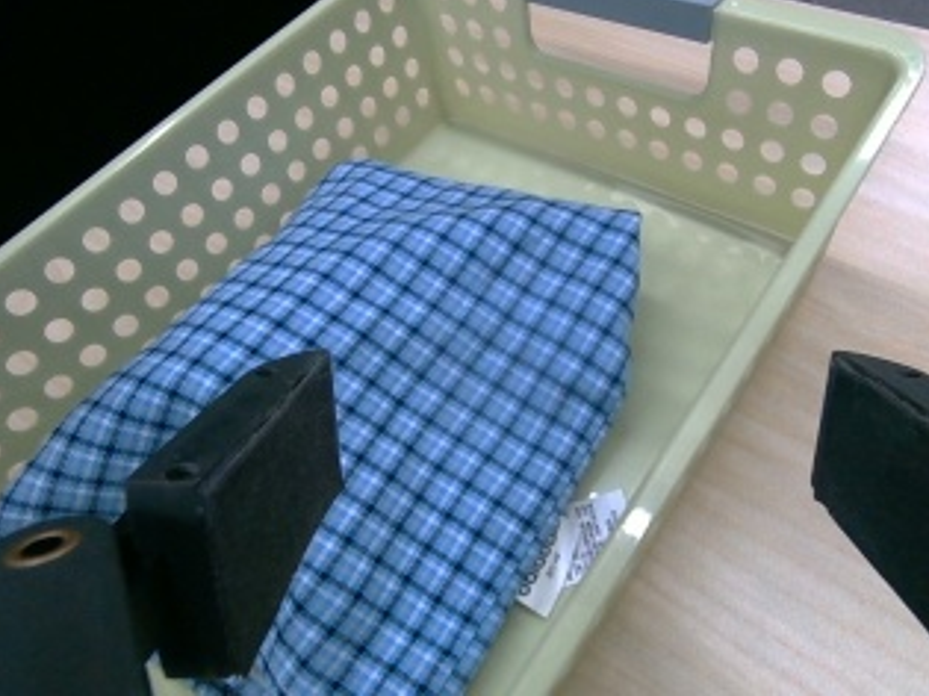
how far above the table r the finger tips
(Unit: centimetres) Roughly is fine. 11 cm
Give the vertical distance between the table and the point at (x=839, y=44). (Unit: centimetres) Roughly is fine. 8 cm
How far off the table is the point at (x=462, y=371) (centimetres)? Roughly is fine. 3 cm
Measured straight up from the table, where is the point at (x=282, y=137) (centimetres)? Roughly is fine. 5 cm
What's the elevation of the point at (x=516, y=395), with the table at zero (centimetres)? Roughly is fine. 2 cm
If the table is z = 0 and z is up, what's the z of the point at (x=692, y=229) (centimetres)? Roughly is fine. 0 cm
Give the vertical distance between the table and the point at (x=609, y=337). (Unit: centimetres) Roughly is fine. 3 cm
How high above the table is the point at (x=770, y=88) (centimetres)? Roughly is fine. 6 cm
